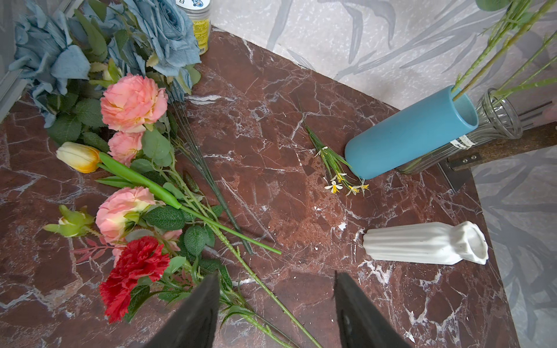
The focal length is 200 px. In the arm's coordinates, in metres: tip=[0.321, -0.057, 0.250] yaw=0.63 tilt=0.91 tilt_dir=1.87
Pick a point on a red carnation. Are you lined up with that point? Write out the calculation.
Red carnation: pixel (142, 261)
Where the gripper would land, going straight down: (218, 264)
Gap right in the image ~ -0.085 m
Gap up in the image ~ 0.007 m
Image right, in the arm's axes = (cos(yaw), sin(yaw)) = (cos(0.63), sin(0.63)) = (0.808, 0.589)
Image up, in the arm's axes = (-sin(yaw), cos(yaw)) = (-0.589, 0.808)
Move = gap right * image right + gap up * image up = -0.085 * (0.808, 0.589) + 0.007 * (-0.589, 0.808) = (-0.073, -0.044) m
Goal = tip + move = (0.321, -0.057) + (-0.073, -0.044) = (0.248, -0.101) m
Length of the move = sqrt((-0.073)**2 + (-0.044)**2) = 0.085 m
Lined up (within 0.02 m)? 0.085 >= 0.02, so no
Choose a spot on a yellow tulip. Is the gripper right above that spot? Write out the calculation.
Yellow tulip: pixel (80, 156)
Where the gripper would land, going straight down: (218, 264)
Gap right in the image ~ -0.188 m
Gap up in the image ~ 0.124 m
Image right, in the arm's axes = (cos(yaw), sin(yaw)) = (cos(0.63), sin(0.63)) = (0.808, 0.589)
Image up, in the arm's axes = (-sin(yaw), cos(yaw)) = (-0.589, 0.808)
Move = gap right * image right + gap up * image up = -0.188 * (0.808, 0.589) + 0.124 * (-0.589, 0.808) = (-0.225, -0.011) m
Goal = tip + move = (0.321, -0.057) + (-0.225, -0.011) = (0.096, -0.068) m
Length of the move = sqrt((-0.225)**2 + (-0.011)**2) = 0.225 m
Lined up (within 0.02 m)? 0.225 >= 0.02, so no
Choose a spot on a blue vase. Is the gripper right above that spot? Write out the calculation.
Blue vase: pixel (436, 120)
Where the gripper would land, going straight down: (218, 264)
Gap right in the image ~ 0.281 m
Gap up in the image ~ 0.192 m
Image right, in the arm's axes = (cos(yaw), sin(yaw)) = (cos(0.63), sin(0.63)) = (0.808, 0.589)
Image up, in the arm's axes = (-sin(yaw), cos(yaw)) = (-0.589, 0.808)
Move = gap right * image right + gap up * image up = 0.281 * (0.808, 0.589) + 0.192 * (-0.589, 0.808) = (0.114, 0.321) m
Goal = tip + move = (0.321, -0.057) + (0.114, 0.321) = (0.435, 0.264) m
Length of the move = sqrt(0.114**2 + 0.321**2) = 0.341 m
Lined up (within 0.02 m)? 0.341 >= 0.02, so no
